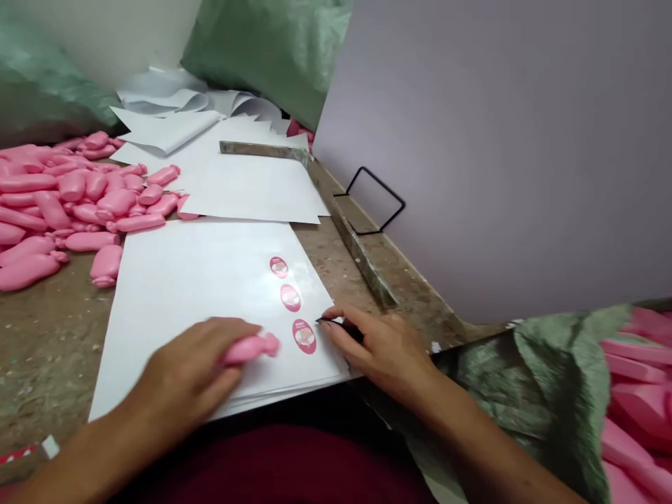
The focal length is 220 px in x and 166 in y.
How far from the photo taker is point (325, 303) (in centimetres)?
30.6

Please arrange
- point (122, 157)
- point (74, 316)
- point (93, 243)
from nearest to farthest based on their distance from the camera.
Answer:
point (74, 316) → point (93, 243) → point (122, 157)

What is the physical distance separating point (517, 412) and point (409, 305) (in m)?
0.168

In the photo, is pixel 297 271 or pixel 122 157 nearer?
pixel 297 271

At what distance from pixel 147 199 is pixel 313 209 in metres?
0.307

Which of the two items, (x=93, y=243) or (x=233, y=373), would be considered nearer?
(x=233, y=373)

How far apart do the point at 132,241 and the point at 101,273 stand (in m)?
0.077

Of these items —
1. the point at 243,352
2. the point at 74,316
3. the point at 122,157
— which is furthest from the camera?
the point at 122,157

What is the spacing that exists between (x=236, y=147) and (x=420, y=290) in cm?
56.8

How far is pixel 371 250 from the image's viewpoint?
0.416m

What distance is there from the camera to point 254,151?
0.513m

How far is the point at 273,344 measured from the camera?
0.618ft

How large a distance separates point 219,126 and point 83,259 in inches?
22.46

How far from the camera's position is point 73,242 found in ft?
0.751

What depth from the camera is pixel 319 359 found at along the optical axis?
9.79 inches

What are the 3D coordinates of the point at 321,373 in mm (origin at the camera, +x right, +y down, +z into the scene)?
(-17, 171, 239)

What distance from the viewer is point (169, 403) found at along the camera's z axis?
4.74 inches

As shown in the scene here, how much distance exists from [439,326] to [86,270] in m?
0.516

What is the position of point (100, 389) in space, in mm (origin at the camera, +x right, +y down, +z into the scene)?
(-227, 183, 156)

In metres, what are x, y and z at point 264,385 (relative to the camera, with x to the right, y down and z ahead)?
(-0.071, 0.178, 0.209)

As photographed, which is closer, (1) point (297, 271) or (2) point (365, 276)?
(1) point (297, 271)

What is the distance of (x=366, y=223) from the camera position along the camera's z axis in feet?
1.500

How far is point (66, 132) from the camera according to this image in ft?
1.097
